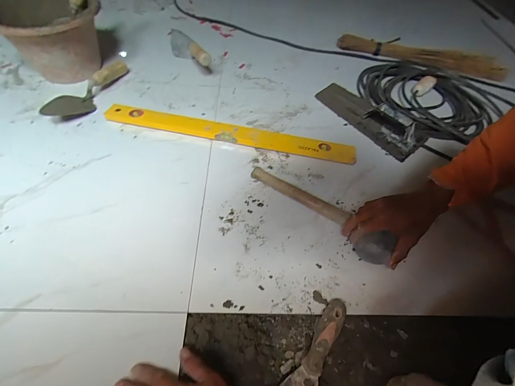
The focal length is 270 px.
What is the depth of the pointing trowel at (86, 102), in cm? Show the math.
Opposite edges: (45, 115), (126, 65)
True size: about 24.2 cm
Apparent size = sqrt((126 - 45)^2 + (115 - 65)^2) = 95 px
Depth = focal length * true size / apparent size = 270 * 24.2 / 95 = 68.8 cm
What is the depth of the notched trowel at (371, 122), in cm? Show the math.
Opposite edges: (329, 85), (417, 150)
True size: about 28.8 cm
Apparent size = sqrt((417 - 329)^2 + (150 - 85)^2) = 109 px
Depth = focal length * true size / apparent size = 270 * 28.8 / 109 = 71.3 cm
